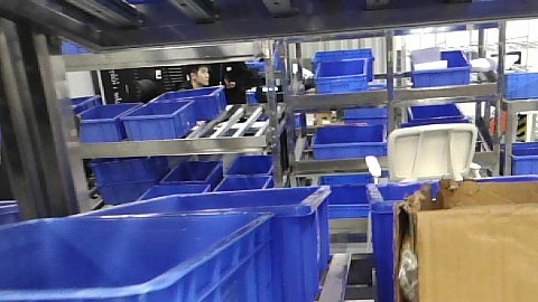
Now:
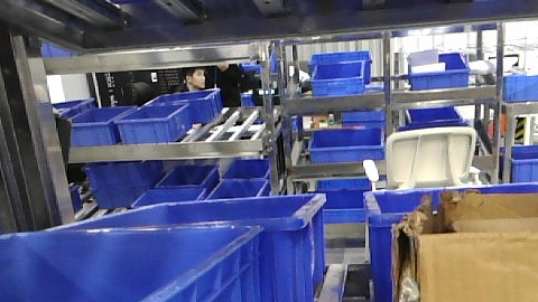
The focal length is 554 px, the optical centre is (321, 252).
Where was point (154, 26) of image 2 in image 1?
[167, 25]
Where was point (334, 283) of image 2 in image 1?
[338, 270]
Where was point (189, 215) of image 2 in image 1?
[199, 205]
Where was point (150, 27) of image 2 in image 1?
[163, 26]
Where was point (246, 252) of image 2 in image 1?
[258, 234]
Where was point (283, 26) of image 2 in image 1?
[290, 25]
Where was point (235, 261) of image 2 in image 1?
[250, 241]
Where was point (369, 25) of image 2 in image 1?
[372, 24]
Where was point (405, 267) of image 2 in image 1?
[405, 241]
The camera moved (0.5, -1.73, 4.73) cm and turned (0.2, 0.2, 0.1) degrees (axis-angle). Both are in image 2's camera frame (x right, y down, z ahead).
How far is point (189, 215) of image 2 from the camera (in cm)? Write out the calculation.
In image 1: (199, 205)
Lens distortion: small
Corrected for the turn = (199, 205) rotated by (-0.2, -0.2, -0.1) degrees = (197, 207)
Shift in x = 197 - 189 = 8 px, too small to triangulate
Depth ≈ 108.0 cm
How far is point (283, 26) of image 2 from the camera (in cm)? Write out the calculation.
In image 1: (290, 25)
Lens distortion: small
Corrected for the turn = (290, 25) rotated by (-0.2, -0.2, -0.1) degrees = (288, 27)
Shift in x = 288 - 283 = 5 px, too small to triangulate
Depth ≈ 94.1 cm
